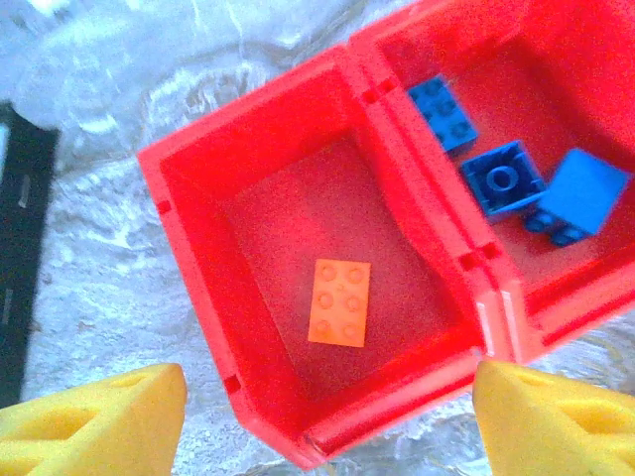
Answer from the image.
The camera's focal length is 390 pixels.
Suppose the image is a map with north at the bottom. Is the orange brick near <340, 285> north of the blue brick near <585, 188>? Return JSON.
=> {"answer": "yes"}
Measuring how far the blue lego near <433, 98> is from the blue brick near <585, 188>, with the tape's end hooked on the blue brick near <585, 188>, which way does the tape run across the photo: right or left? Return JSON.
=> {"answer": "left"}
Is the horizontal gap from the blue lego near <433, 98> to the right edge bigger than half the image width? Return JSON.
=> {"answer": "no"}
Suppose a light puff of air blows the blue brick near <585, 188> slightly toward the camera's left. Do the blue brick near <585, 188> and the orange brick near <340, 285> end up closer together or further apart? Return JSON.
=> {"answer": "closer together"}
